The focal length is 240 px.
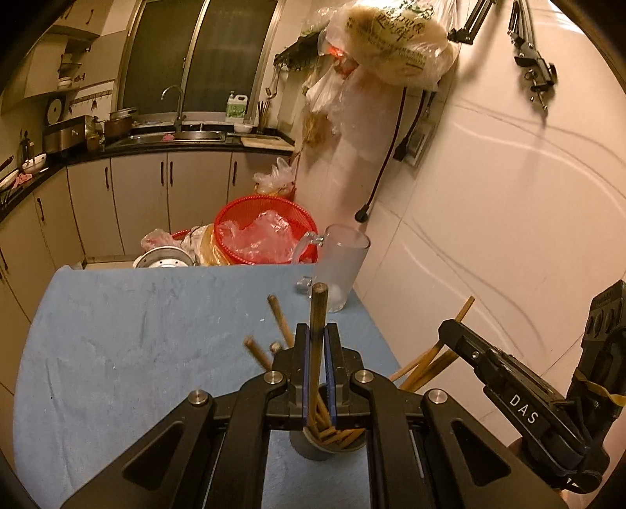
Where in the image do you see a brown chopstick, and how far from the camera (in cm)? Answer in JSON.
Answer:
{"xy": [318, 309], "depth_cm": 11.1}

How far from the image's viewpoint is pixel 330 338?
10.4 cm

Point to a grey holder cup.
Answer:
(321, 450)

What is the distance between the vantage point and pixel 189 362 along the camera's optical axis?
0.296m

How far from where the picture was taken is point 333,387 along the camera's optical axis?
0.074 m

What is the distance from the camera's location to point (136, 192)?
3.439 feet

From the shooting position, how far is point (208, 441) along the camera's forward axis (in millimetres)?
53

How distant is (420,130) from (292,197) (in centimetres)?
85.4

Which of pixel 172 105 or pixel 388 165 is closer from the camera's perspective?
pixel 388 165

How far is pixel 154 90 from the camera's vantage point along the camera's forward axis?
1.101 m

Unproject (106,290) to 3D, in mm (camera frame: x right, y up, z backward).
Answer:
(-391, -42, -330)

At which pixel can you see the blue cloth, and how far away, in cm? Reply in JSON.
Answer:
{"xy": [137, 333], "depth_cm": 29.7}

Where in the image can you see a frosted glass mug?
(342, 270)

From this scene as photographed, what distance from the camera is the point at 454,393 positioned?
1.202 feet

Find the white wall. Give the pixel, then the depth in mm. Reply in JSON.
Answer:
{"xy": [509, 196], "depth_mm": 273}

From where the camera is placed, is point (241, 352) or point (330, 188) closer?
point (241, 352)

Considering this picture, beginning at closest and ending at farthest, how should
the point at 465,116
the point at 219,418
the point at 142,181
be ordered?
1. the point at 219,418
2. the point at 465,116
3. the point at 142,181

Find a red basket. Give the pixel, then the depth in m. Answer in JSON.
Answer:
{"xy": [266, 231], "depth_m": 0.674}

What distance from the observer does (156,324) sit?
12.74 inches

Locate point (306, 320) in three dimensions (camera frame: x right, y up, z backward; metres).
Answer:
(-0.009, -0.092, -0.423)

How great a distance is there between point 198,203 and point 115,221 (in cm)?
58.4

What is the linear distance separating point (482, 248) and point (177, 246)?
0.851 metres

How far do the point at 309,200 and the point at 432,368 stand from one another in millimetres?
944
